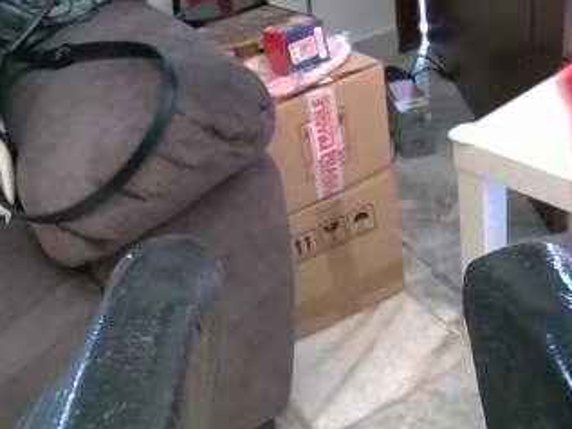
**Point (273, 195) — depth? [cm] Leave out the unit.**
81.7

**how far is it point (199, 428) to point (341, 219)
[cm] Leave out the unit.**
104.1

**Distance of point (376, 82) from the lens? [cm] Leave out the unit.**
104.5

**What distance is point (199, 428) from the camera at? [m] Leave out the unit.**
0.079

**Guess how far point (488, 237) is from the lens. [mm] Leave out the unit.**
1038

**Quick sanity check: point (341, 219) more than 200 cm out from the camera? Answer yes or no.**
no

